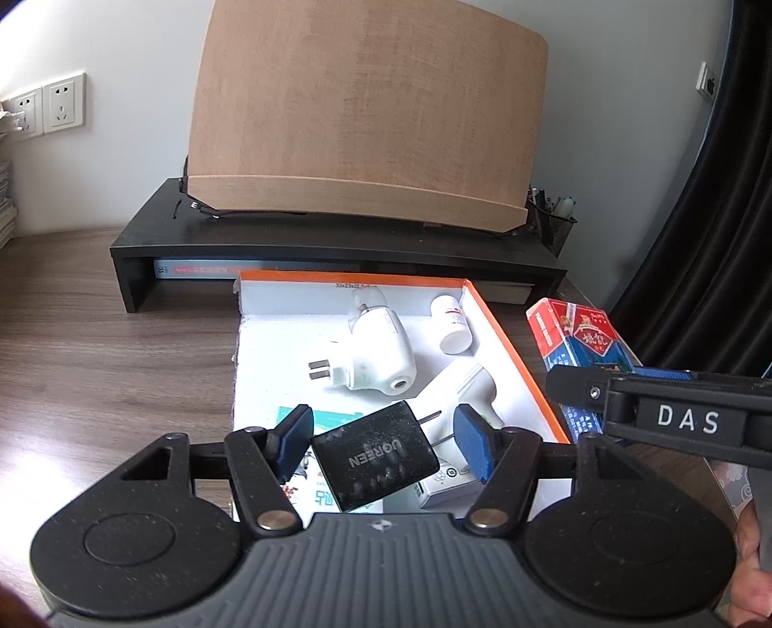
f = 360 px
Would the small white bottle go between two walls 20 millimetres apart? True or false? False
Using depth, how far is the wooden board at x=422, y=94 from the small white bottle at x=451, y=328? Use a full sentence. In the real scene, the wooden board at x=422, y=94 and the small white bottle at x=451, y=328 are separated by 246 millimetres, point to point.
How far is the wooden board at x=422, y=94 from where the picture was taken? Use a full sentence. Along the camera's viewing axis, the wooden board at x=422, y=94 is 319 millimetres out.
At what distance from the camera does the small white bottle appear? Use a full sentence. The distance between the lens and the small white bottle is 329 millimetres.
